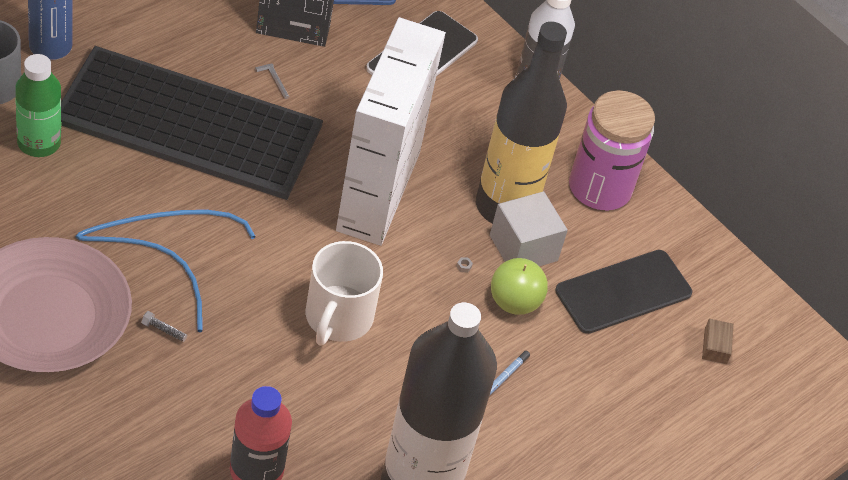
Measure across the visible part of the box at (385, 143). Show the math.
Real size: about 26.3 cm
Endpoints: (365, 239), (411, 21)
Size in the image = sqrt((411 - 365)^2 + (239 - 21)^2) = 223 px
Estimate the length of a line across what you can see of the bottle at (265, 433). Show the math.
Real size: about 5.7 cm
Endpoints: (234, 430), (289, 437)
Size in the image = sqrt((289 - 234)^2 + (437 - 430)^2) = 55 px
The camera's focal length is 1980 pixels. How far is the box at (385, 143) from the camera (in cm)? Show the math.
Distance from the camera = focal length * real size / size in the image = 1980 * 26.3 / 223 = 233.5 cm
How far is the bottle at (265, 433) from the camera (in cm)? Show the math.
Distance from the camera = focal length * real size / size in the image = 1980 * 5.7 / 55 = 205.2 cm
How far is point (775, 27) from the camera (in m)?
2.500
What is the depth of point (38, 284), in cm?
223.5
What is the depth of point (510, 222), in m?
2.313
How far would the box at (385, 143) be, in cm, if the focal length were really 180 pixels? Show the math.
Distance from the camera = focal length * real size / size in the image = 180 * 26.3 / 223 = 21.2 cm
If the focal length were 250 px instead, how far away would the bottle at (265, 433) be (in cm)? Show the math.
Distance from the camera = focal length * real size / size in the image = 250 * 5.7 / 55 = 25.9 cm
